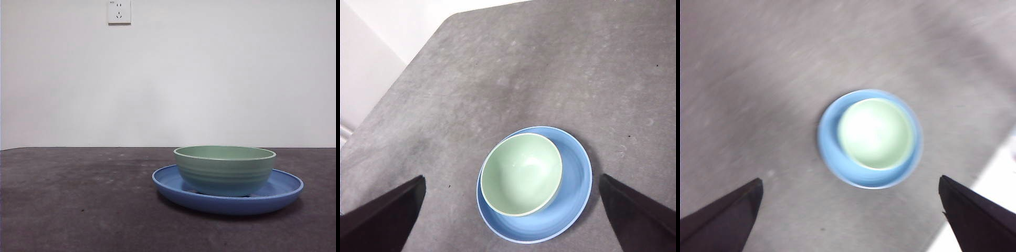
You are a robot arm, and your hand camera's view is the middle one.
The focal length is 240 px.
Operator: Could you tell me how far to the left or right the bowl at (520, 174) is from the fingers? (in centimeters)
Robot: right: 1.5 cm
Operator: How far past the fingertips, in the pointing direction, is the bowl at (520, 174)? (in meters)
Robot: 0.261 m
